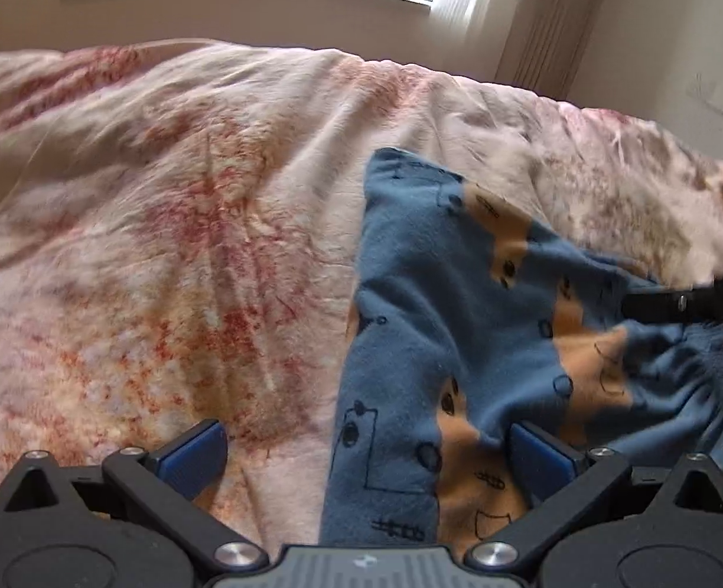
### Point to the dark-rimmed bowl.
I can't spot any dark-rimmed bowl.

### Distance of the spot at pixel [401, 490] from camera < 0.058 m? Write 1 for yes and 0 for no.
0

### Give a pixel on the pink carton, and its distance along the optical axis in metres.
I can't answer that: there isn't a pink carton in the photo.

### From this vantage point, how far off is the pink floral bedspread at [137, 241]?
About 0.189 m

